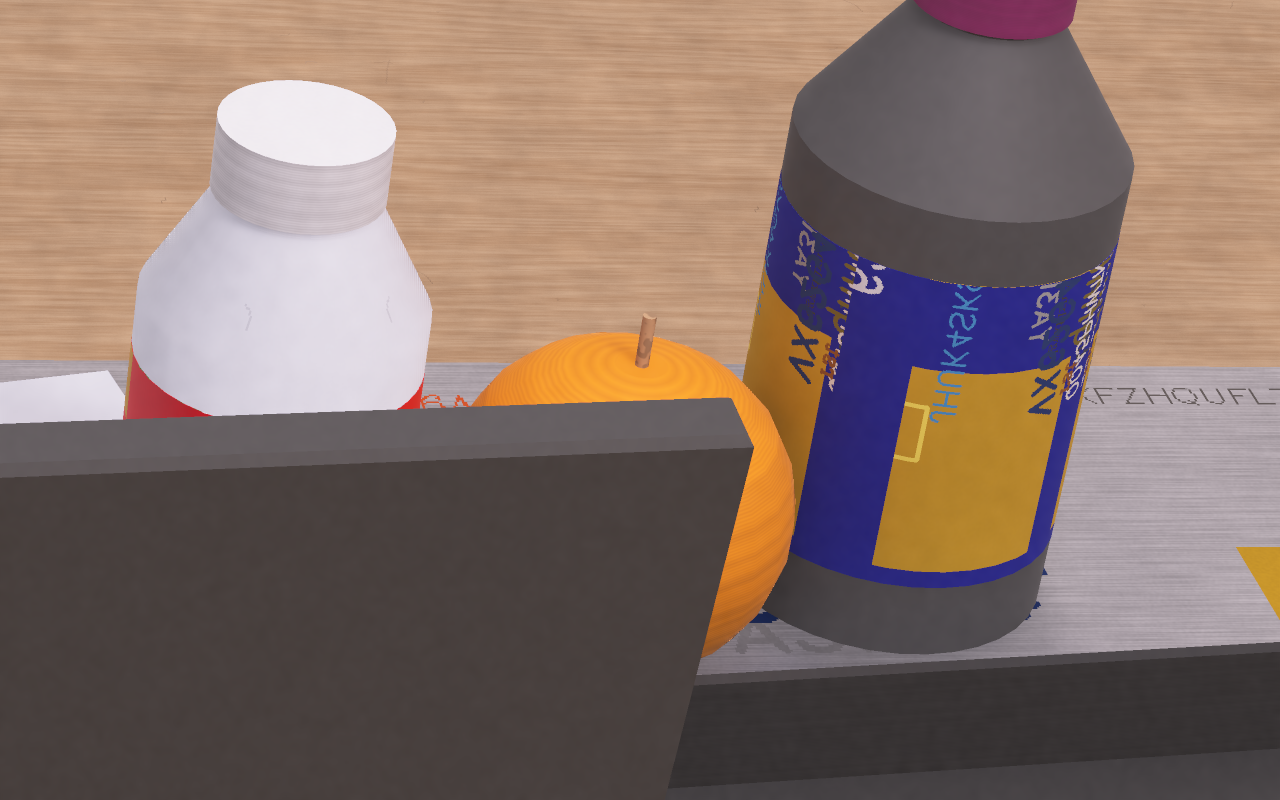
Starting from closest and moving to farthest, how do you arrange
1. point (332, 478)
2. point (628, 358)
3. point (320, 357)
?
point (332, 478) → point (320, 357) → point (628, 358)

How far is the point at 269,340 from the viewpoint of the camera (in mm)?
762

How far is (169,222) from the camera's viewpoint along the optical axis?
2852 millimetres

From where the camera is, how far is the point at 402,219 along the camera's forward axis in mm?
2899

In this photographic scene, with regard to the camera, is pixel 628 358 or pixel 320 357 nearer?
pixel 320 357

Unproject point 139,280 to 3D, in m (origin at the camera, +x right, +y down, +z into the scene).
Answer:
(-0.085, -0.020, 0.780)

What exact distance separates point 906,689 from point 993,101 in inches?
4.13

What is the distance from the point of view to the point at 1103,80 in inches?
126.68

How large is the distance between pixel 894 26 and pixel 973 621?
0.115 m

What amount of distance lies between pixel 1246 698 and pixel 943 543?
0.062m

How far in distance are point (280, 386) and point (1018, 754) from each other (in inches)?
6.15

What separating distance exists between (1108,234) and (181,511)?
1.304 feet

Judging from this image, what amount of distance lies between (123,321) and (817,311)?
194.0 cm

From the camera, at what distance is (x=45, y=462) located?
44.8 cm

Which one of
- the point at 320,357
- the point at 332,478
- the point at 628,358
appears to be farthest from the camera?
the point at 628,358

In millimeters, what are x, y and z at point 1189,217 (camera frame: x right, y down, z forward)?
(366, -121, 3058)

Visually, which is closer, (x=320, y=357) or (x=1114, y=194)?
(x=320, y=357)

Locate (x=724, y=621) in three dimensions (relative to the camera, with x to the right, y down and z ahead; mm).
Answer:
(15, 39, 817)

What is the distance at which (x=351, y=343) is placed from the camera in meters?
0.766

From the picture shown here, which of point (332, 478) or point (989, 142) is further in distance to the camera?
point (989, 142)

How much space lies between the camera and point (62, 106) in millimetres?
2961

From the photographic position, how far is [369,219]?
766 mm

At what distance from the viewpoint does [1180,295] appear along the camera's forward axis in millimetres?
2963
